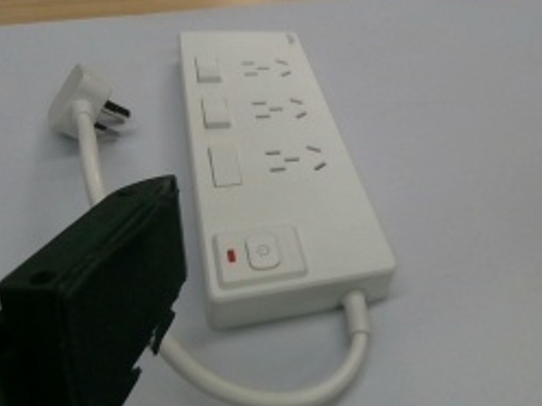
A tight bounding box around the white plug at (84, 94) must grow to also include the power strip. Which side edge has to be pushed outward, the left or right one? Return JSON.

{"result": "right"}

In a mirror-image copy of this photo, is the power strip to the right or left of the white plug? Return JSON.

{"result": "left"}

